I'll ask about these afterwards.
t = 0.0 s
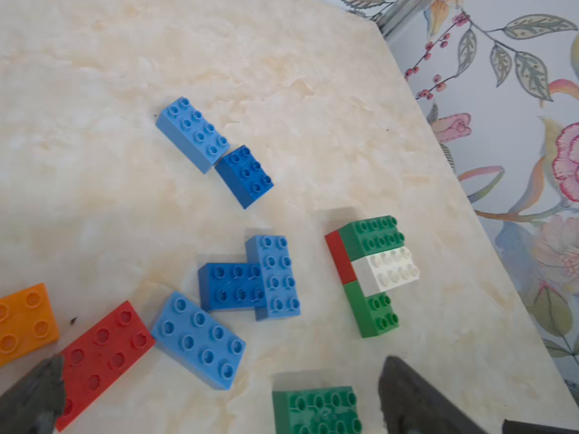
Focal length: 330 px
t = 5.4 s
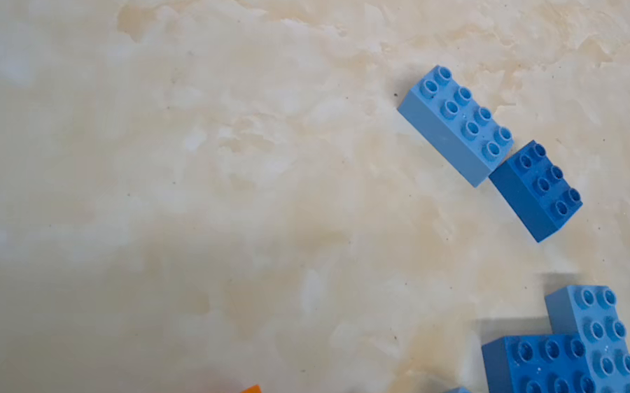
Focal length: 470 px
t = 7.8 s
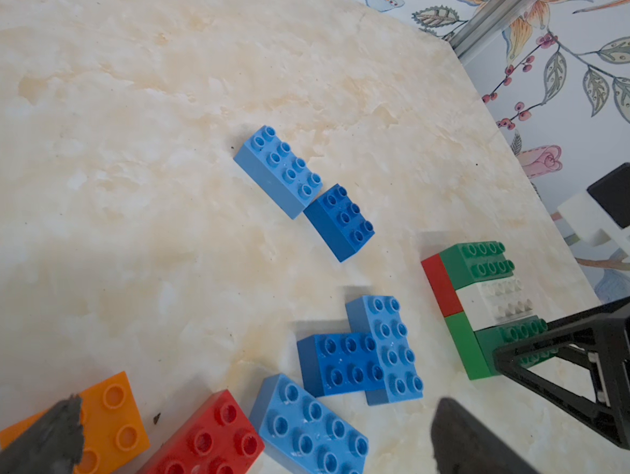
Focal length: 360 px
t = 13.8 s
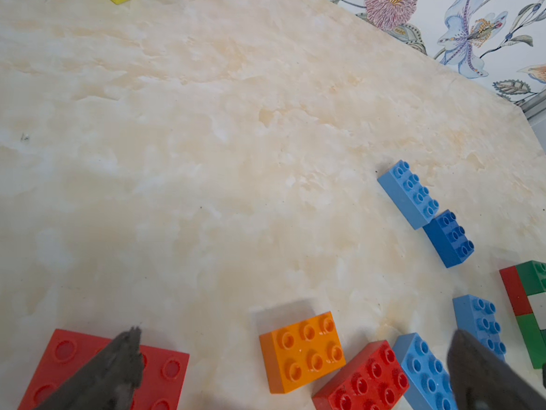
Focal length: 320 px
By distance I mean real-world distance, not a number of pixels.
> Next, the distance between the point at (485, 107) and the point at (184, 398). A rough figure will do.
64 centimetres.
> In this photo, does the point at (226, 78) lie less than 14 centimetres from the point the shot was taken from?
No.
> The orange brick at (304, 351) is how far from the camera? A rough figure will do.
20 centimetres.
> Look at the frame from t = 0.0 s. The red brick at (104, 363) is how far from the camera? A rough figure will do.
17 centimetres.
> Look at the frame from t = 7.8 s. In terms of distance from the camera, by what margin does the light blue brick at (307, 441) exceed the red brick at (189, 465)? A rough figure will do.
4 centimetres.
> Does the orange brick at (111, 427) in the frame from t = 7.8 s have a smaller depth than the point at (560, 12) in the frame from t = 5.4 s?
Yes.
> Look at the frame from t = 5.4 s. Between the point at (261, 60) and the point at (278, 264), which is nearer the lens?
The point at (278, 264).
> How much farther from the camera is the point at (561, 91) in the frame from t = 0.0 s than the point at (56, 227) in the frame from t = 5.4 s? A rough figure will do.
36 centimetres.
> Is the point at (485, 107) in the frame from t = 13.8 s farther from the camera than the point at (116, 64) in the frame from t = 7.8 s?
Yes.
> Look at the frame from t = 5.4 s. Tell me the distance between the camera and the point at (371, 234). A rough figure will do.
23 centimetres.
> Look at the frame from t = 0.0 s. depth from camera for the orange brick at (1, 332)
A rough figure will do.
15 centimetres.
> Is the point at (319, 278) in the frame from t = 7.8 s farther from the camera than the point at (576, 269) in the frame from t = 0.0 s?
No.
